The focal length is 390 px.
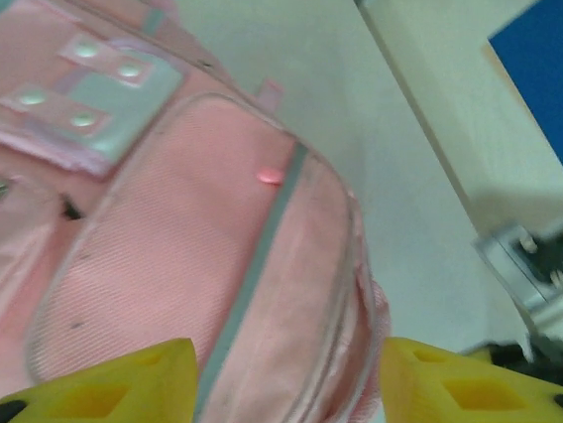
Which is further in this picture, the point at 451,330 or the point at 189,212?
the point at 451,330

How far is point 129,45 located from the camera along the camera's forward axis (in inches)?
12.35

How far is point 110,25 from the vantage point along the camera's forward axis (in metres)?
0.32

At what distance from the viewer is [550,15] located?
1.769 feet

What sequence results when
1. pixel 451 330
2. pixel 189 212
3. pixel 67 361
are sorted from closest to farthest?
1. pixel 67 361
2. pixel 189 212
3. pixel 451 330

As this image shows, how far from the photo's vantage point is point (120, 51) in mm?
305

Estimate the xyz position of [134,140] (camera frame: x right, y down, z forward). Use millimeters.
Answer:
(-95, -46, 250)

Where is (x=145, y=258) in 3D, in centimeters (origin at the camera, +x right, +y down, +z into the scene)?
(-7.4, 2.6, 21.1)

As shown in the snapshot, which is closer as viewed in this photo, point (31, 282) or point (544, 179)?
point (31, 282)

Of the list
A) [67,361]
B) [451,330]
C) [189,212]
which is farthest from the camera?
[451,330]

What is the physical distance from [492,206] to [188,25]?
21.43 inches

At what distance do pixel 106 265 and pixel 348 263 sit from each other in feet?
0.53

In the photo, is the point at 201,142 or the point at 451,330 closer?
the point at 201,142

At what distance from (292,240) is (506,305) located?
0.46m

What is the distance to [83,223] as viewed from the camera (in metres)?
0.20

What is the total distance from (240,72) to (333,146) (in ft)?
0.49

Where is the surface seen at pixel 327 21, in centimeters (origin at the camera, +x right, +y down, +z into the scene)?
(7.4, -30.5, 62.4)

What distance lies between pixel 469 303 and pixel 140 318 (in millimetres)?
465

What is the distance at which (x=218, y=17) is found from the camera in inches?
19.31

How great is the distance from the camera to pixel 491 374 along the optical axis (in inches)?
2.79

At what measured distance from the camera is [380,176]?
533 mm

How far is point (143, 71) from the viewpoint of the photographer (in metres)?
0.29

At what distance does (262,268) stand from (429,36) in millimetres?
616
